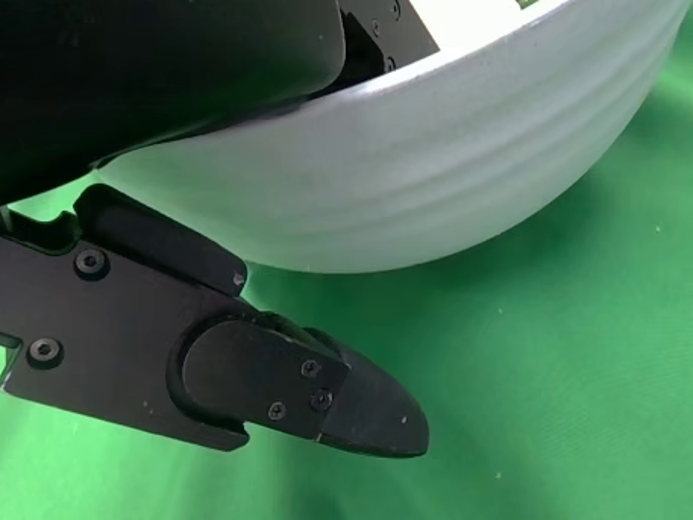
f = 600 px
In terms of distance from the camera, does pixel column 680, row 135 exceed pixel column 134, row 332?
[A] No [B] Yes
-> [B]
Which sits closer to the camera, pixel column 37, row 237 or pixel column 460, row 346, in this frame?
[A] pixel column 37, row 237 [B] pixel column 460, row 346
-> [A]
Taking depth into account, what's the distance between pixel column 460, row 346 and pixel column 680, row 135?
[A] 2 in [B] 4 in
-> [B]
